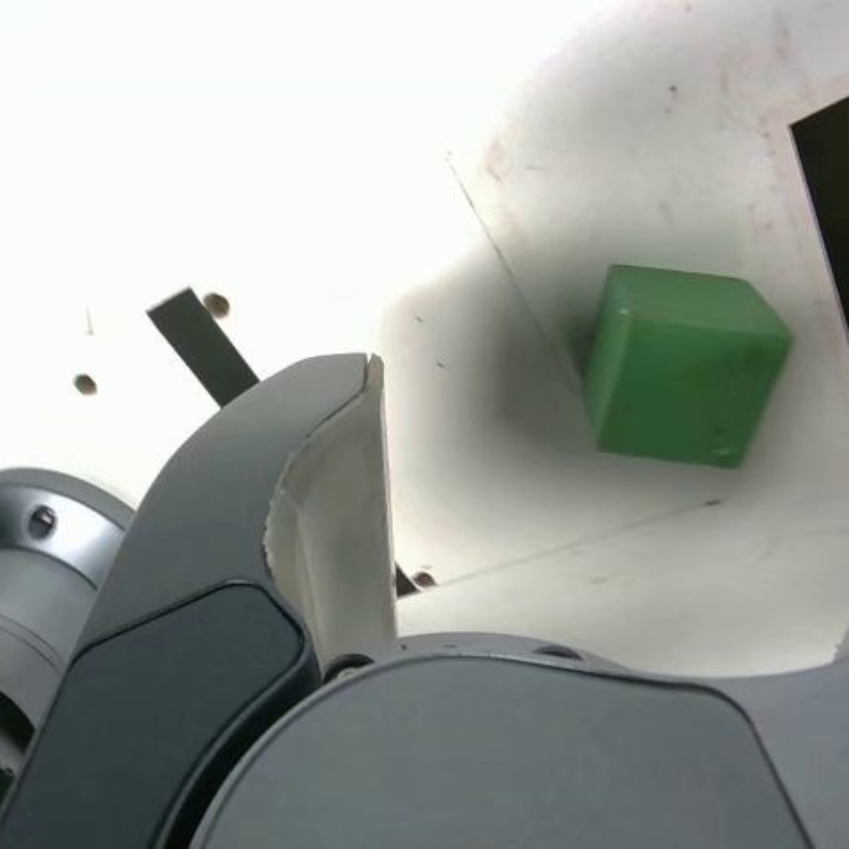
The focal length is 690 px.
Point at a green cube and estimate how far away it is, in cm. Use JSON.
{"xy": [688, 349], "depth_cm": 17.0}
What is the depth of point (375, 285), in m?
0.215
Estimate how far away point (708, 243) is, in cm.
19.4
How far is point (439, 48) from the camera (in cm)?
17.8
